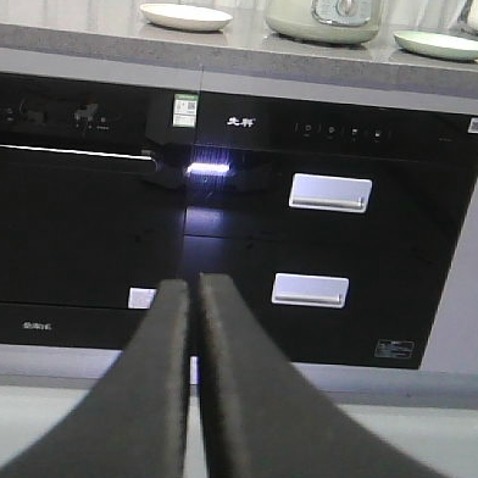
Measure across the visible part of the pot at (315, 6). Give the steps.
True size: about 23.0 cm
Edges: (269, 2), (382, 13)
Size in pixels = sqrt((382 - 269)^2 + (13 - 2)^2) = 114 px
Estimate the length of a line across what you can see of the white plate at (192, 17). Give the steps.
True size: about 17.4 cm
Edges: (142, 12), (227, 22)
Size in pixels = sqrt((227 - 142)^2 + (22 - 12)^2) = 86 px
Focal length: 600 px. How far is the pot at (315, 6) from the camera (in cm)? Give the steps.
Depth = focal length * true size / size in pixels = 600 * 23.0 / 114 = 121.1 cm
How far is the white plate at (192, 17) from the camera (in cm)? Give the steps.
Depth = focal length * true size / size in pixels = 600 * 17.4 / 86 = 121.4 cm
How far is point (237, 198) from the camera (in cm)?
125.1
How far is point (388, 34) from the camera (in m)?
1.525
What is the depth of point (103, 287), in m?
1.311
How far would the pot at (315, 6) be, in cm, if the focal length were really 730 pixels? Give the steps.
Depth = focal length * true size / size in pixels = 730 * 23.0 / 114 = 147.3 cm
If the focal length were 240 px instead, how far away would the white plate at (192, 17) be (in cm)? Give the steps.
Depth = focal length * true size / size in pixels = 240 * 17.4 / 86 = 48.6 cm
